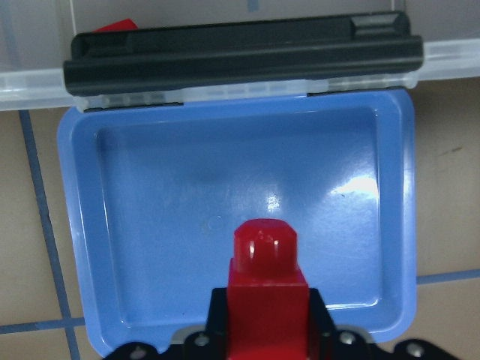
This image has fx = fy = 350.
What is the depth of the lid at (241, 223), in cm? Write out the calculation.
Real size ≈ 33.4 cm
Opposite edges: (72, 232), (414, 214)
Size in the image = √((414 − 72)² + (232 − 214)²) = 342 px
Depth = focal length × real size ÷ size in the image = 350 × 33.4 ÷ 342 = 34.2 cm
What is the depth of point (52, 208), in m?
0.355
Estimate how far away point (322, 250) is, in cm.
36.7
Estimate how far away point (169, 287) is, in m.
0.368
